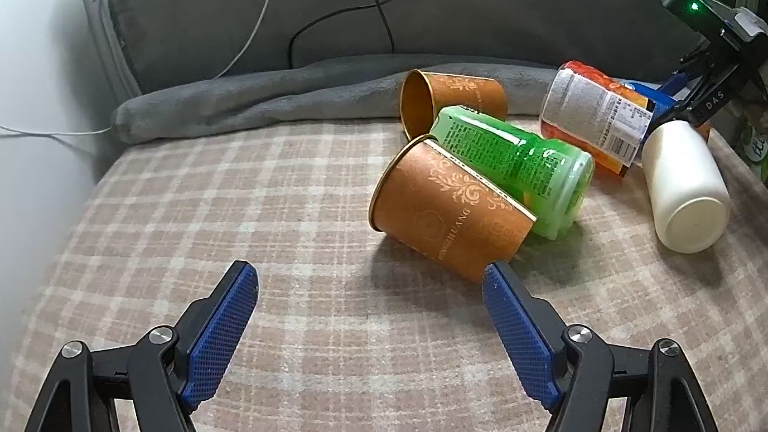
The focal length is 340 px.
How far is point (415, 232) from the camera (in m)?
0.186
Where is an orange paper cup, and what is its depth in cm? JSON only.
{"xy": [428, 201], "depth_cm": 17.8}
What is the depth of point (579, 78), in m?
0.239
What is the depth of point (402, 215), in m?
0.186
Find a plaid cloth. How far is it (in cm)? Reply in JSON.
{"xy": [369, 382], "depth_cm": 15.0}
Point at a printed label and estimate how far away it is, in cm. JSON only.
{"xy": [586, 110], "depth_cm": 23.4}
